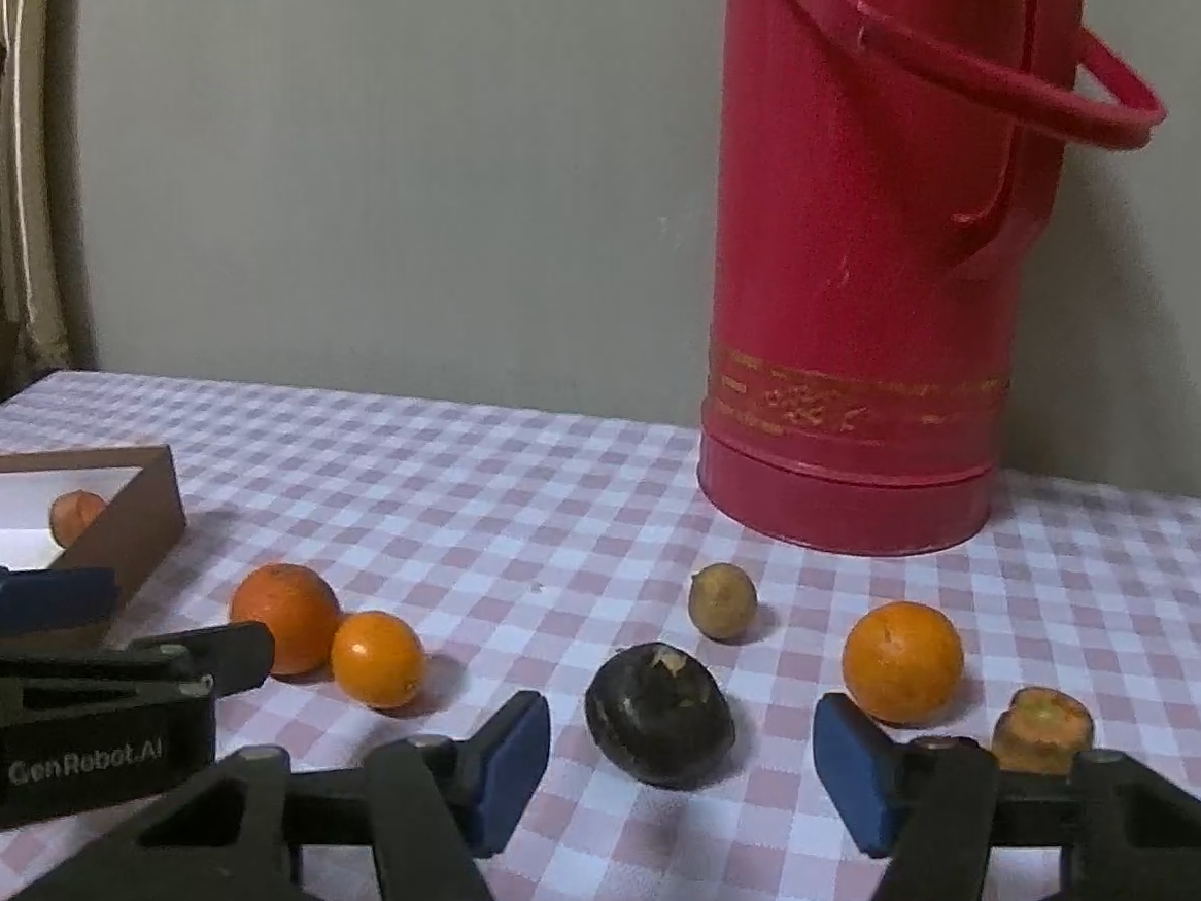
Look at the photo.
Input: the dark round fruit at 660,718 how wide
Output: About 4.4 cm
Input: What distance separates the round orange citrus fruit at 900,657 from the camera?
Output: About 22.4 cm
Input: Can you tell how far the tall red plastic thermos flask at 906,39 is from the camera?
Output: About 19.2 cm
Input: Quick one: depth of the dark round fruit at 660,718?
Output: About 20.7 cm
